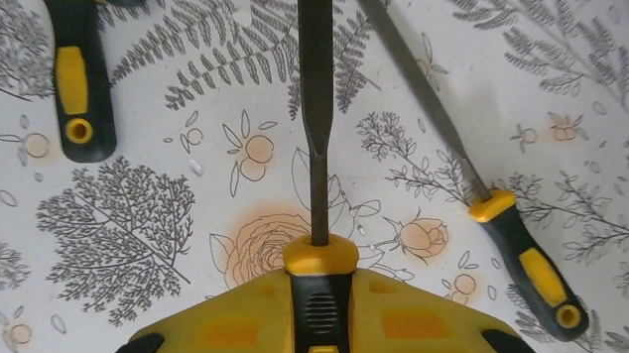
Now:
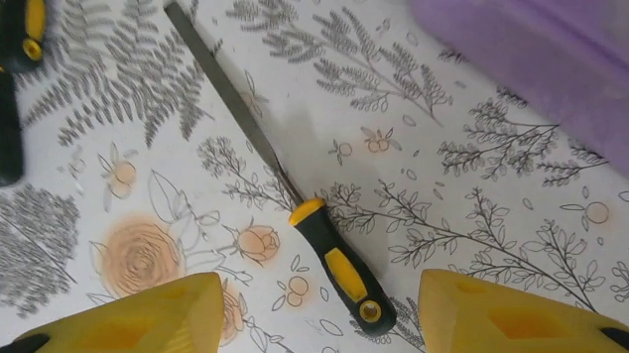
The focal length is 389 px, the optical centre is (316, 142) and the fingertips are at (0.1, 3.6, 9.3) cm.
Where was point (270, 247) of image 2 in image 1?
[437, 242]
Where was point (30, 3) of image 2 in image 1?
out of view
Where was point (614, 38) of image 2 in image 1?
out of view
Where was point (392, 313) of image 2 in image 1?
[587, 319]
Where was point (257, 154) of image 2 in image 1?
[433, 136]
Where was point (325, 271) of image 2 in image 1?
[509, 271]
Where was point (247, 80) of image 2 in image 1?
[423, 44]
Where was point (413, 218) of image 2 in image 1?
[591, 214]
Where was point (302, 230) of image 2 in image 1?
[492, 227]
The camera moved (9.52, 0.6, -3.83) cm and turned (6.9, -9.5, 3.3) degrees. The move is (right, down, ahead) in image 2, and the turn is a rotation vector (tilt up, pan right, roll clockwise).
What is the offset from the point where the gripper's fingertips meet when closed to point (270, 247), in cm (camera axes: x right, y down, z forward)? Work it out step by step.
Same point in image 1: (437, 242)
Lens distortion: small
Without the rotation = (437, 242) rotated by (-6.9, 9.5, -3.3) degrees = (527, 293)
Parallax in x = 527 − 270 = 257 px
Pixels from centre = 527 − 316 = 211 px
Depth = (focal length × move right − pixels from centre × move ahead) ÷ parallax = (389 × 9.52 − 211 × (-3.83)) ÷ 257 = (3703.28 − (-808.13)) ÷ 257 = 4511.41 ÷ 257 = 17.6 cm
Right of the camera = (x − centre x) × depth ÷ focal length = (270 − 316) × 17.6 ÷ 389 = -2.1 cm
Down from the camera = (y − centre y) × depth ÷ focal length = (247 − 142) × 17.6 ÷ 389 = 4.8 cm
Offset = (right, down, depth) − fingertips = (-2.1, 4.8, 17.6) − (0.1, 3.6, 9.3) = (-2.2, 1.2, 8.3) cm
If I closed now, would that point be between the fingertips? no
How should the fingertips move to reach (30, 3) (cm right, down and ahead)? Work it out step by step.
Same point in image 1: out of view, so can't triangulate
Depth ≈ 17.9 cm
Right of the camera ≈ -13.4 cm
Down from the camera ≈ -6.5 cm
Offset = (right, down, depth) − fingertips = (-13.4, -6.5, 17.9) − (0.1, 3.6, 9.3) = (-13.5, -10.1, 8.6) cm
If I closed now, would that point be between the fingertips? no
